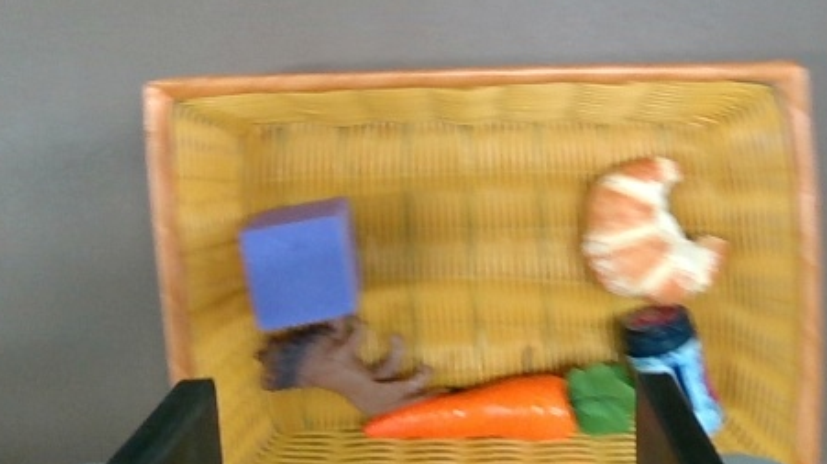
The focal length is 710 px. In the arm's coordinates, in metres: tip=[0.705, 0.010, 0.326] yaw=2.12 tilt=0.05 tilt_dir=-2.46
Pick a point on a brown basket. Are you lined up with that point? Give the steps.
Brown basket: pixel (463, 169)
Spot straight below the gripper: (460, 182)
Error right in the picture ≈ 0.001 m
Error up in the picture ≈ 0.010 m
Picture right, in the arm's axes = (cos(yaw), sin(yaw)) = (cos(2.12), sin(2.12)) = (-0.522, 0.853)
Picture up, in the arm's axes = (-sin(yaw), cos(yaw)) = (-0.853, -0.522)
Move = error right × picture right + error up × picture up = 0.001 × (-0.522, 0.853) + 0.010 × (-0.853, -0.522) = (-0.009, -0.004) m
Target = tip + move = (0.705, 0.010) + (-0.009, -0.004) = (0.696, 0.006) m
Distance to move = √((-0.009)² + (-0.004)²) = 0.010 m
Lined up (within 0.02 m)? 0.010 < 0.02, so yes
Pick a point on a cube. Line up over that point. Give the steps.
Cube: pixel (299, 257)
Spot straight below the gripper: (460, 182)
Error right in the picture ≈ -0.096 m
Error up in the picture ≈ -0.035 m
Picture right, in the arm's axes = (cos(yaw), sin(yaw)) = (cos(2.12), sin(2.12)) = (-0.522, 0.853)
Picture up, in the arm's axes = (-sin(yaw), cos(yaw)) = (-0.853, -0.522)
Move = error right × picture right + error up × picture up = -0.096 × (-0.522, 0.853) + (-0.035) × (-0.853, -0.522) = (0.080, -0.064) m
Target = tip + move = (0.705, 0.010) + (0.080, -0.064) = (0.785, -0.054) m
Distance to move = √(0.080² + (-0.064)²) = 0.102 m
Lined up already (within 0.02 m)? 0.102 ≥ 0.02, so no
